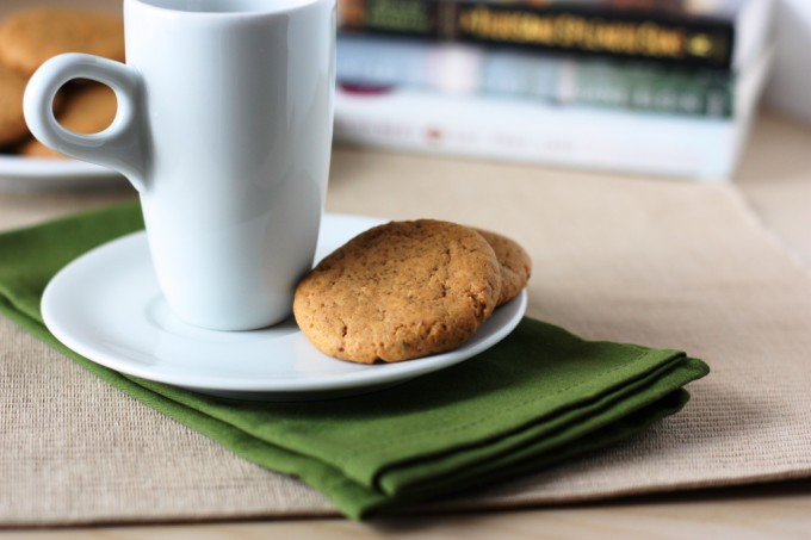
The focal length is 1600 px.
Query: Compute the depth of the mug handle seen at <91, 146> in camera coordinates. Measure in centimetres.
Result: 47.3 cm
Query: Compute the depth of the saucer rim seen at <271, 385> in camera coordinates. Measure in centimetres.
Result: 44.3 cm
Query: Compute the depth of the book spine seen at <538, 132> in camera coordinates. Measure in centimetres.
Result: 75.7 cm
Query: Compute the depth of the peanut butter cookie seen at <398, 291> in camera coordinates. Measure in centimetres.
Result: 46.8 cm
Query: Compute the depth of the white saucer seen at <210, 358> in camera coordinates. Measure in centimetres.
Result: 46.9 cm
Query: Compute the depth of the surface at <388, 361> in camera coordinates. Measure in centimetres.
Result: 45.5 cm
